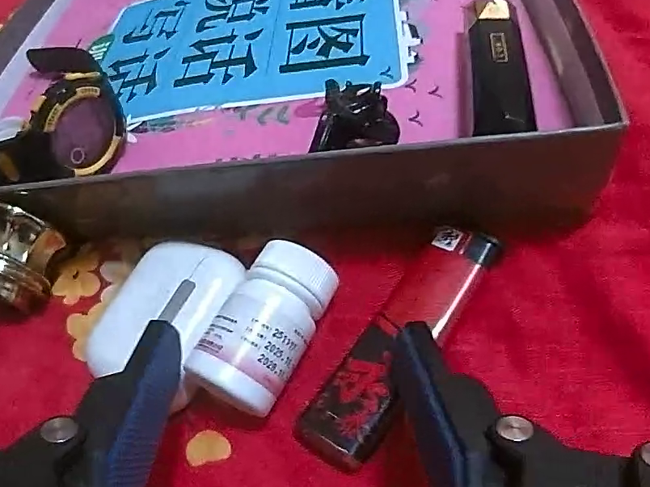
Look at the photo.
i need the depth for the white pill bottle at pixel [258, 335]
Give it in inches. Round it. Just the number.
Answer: 5
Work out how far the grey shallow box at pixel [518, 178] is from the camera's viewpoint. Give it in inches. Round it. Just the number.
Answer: 5
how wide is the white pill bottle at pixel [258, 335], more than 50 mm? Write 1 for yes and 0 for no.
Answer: 0
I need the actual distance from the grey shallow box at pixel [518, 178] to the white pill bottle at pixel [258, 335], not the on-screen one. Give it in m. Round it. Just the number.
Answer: 0.08
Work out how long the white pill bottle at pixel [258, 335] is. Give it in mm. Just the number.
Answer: 48
